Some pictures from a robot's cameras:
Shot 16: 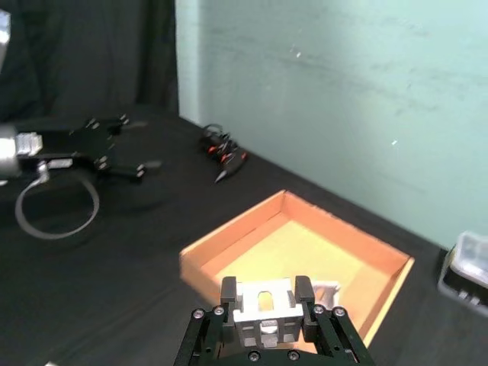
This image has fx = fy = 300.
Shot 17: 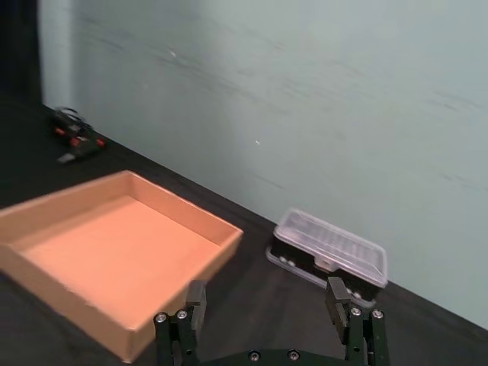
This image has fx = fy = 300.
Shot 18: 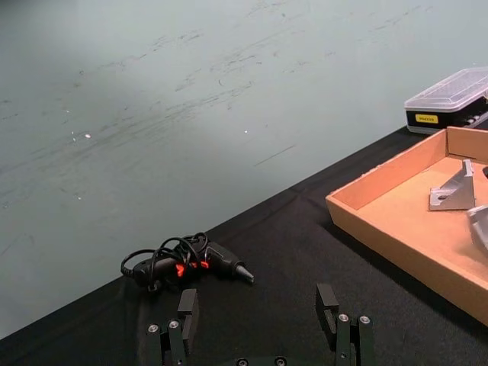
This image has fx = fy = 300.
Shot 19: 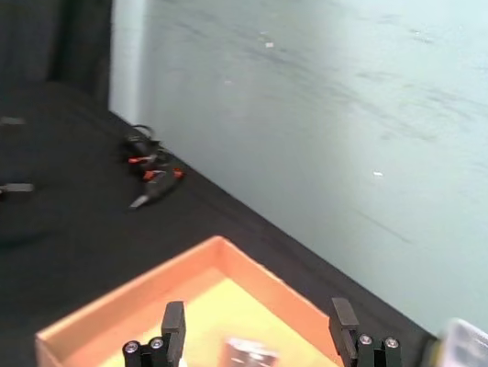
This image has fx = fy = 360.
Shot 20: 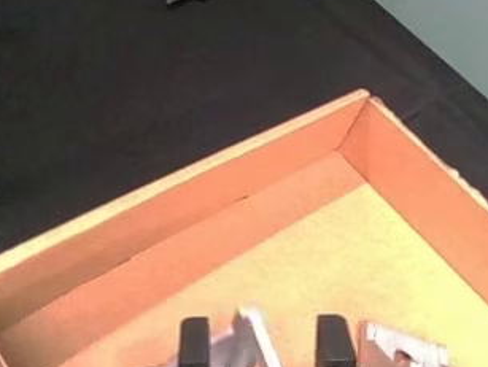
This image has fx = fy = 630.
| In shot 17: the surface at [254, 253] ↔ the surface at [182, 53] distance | 63.7 centimetres |
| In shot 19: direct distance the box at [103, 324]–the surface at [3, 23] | 67.3 centimetres |
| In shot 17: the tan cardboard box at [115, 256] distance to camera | 35.0 centimetres |
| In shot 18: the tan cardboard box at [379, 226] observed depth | 27.8 centimetres |
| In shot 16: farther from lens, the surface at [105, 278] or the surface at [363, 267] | the surface at [363, 267] |
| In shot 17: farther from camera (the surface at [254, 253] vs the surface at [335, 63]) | the surface at [335, 63] |
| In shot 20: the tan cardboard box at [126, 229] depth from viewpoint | 23.1 centimetres |
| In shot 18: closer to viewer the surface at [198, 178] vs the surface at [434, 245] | the surface at [434, 245] |
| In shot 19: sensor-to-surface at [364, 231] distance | 73.6 centimetres |
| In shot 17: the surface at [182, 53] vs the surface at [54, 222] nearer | the surface at [54, 222] |
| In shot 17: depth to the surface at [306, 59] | 68.7 centimetres |
